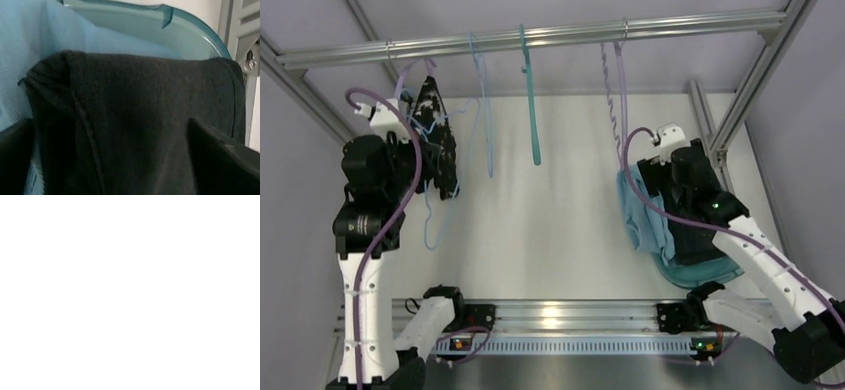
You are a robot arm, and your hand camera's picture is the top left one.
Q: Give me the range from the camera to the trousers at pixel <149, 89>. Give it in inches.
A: 6.6
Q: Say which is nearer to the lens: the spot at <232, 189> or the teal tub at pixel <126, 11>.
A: spot at <232, 189>
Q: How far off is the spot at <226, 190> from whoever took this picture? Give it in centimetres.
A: 10.1
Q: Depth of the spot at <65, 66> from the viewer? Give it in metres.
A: 0.137
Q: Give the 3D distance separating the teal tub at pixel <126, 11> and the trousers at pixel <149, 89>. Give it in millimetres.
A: 114
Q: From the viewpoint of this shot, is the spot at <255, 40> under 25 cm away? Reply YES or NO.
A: NO.
